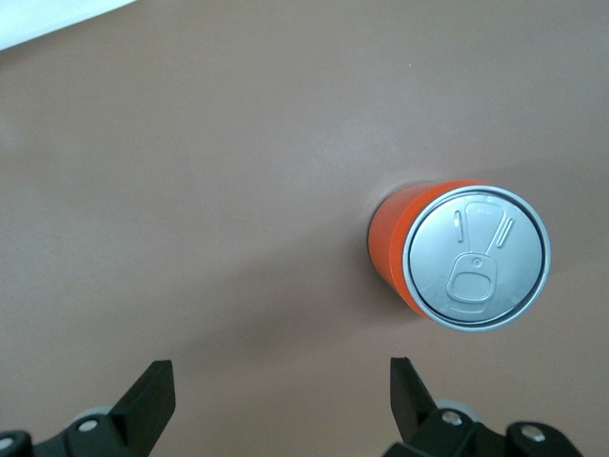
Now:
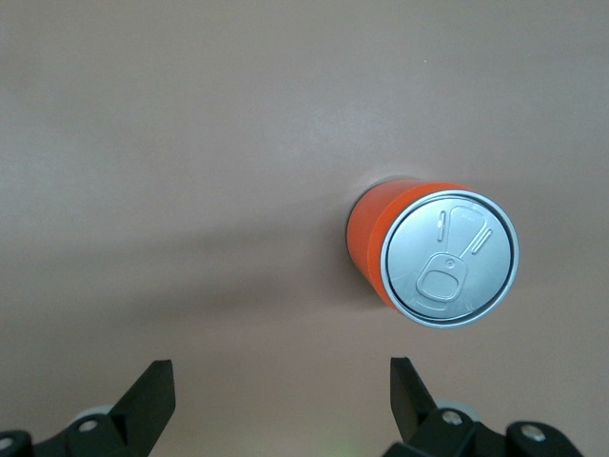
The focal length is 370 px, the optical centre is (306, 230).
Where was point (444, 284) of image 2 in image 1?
[476, 284]
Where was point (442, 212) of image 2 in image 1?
[457, 212]
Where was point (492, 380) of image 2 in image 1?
[558, 374]
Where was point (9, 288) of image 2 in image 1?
[59, 364]
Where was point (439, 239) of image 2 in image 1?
[459, 239]
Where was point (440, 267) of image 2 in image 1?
[467, 267]
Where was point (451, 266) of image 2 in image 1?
[479, 264]
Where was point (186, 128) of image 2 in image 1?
[193, 180]
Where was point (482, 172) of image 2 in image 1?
[495, 160]
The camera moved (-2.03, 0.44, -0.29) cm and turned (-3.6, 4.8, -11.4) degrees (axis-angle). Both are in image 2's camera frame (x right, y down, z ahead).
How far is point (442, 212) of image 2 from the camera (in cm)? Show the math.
Match in image 1: (457, 212)
Lens distortion: small
Corrected for the turn = (457, 212) rotated by (3.6, -4.8, 11.4) degrees = (425, 216)
Disparity in x = 425 - 442 = -17 px
Pixels from centre = 425 - 306 = 119 px
Depth = (focal length * move right - pixels from centre * move ahead) / disparity = (370 * (-2.03) - 119 * (-0.29)) / (-17) = (-751.1 - (-34.51)) / (-17) = -716.59 / (-17) = 42.2 cm
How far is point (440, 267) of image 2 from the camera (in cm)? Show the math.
Match in image 1: (467, 267)
Lens distortion: small
Corrected for the turn = (467, 267) rotated by (3.6, -4.8, 11.4) degrees = (423, 270)
Disparity in x = 423 - 440 = -17 px
Pixels from centre = 423 - 306 = 117 px
Depth = (focal length * move right - pixels from centre * move ahead) / disparity = (370 * (-2.03) - 117 * (-0.29)) / (-17) = (-751.1 - (-33.93)) / (-17) = -717.17 / (-17) = 42.2 cm
